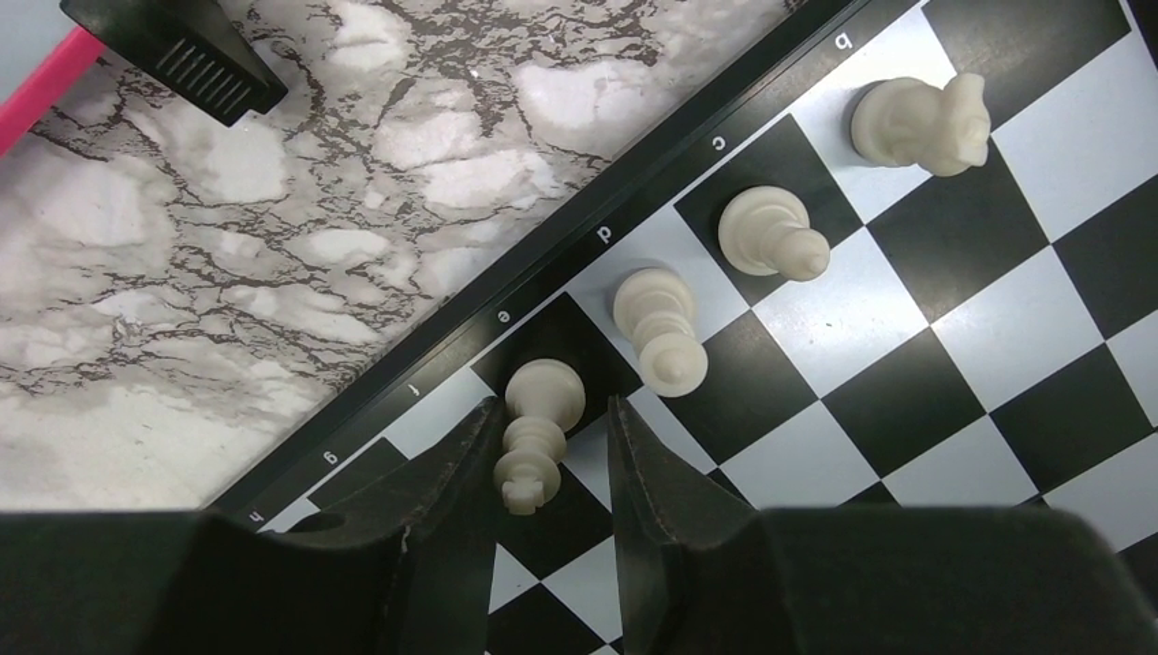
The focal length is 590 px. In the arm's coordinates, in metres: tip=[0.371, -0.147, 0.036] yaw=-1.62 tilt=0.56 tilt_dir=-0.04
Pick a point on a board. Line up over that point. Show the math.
Board: at (934, 378)
Where the gripper would land: (555, 409)
Error right in the image ~ 0.096 m
Error up in the image ~ 0.008 m
Image right, in the arm's axes = (cos(yaw), sin(yaw)) = (cos(-1.62), sin(-1.62)) = (-0.049, -0.999)
Image up, in the arm's axes = (-sin(yaw), cos(yaw)) = (0.999, -0.049)
Move = error right * image right + error up * image up = 0.096 * (-0.049, -0.999) + 0.008 * (0.999, -0.049) = (0.003, -0.096) m
Goal = tip + move = (0.371, -0.147) + (0.003, -0.096) = (0.374, -0.243) m
Length of the move = sqrt(0.003**2 + (-0.096)**2) = 0.096 m
Already lined up (within 0.02 m)? 0.096 >= 0.02, so no
